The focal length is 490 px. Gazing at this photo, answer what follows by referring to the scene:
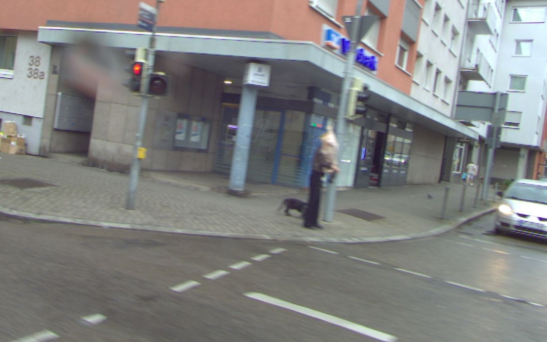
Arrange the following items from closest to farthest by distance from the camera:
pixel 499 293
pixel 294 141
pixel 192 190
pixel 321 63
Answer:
pixel 499 293, pixel 321 63, pixel 192 190, pixel 294 141

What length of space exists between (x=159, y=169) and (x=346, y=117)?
18.3 feet

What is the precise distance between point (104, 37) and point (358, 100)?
6.68 metres

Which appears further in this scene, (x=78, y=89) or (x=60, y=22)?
(x=78, y=89)

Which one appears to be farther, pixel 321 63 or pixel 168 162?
pixel 168 162

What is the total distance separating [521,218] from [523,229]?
0.94 ft

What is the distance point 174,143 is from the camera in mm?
13940

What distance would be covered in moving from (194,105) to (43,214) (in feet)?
22.8

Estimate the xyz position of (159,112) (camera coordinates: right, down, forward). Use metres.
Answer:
(-3.13, -1.55, 13.10)

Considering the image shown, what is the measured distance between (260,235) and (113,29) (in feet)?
22.8

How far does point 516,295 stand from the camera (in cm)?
790

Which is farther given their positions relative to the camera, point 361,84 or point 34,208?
point 361,84

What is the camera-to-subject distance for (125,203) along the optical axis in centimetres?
979

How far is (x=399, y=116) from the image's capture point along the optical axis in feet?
66.7

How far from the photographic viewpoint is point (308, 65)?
34.6 ft

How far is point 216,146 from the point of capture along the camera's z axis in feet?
51.5

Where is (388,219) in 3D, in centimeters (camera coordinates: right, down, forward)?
(300, 124, 1369)

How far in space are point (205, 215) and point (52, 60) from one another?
7339mm

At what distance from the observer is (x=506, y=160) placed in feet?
162

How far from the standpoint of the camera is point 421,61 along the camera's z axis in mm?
23974

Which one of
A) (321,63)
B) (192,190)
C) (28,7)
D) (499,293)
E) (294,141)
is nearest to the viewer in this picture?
(499,293)

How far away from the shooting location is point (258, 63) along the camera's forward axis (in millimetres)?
10895

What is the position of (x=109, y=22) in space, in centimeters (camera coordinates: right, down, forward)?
(-439, -381, 1240)
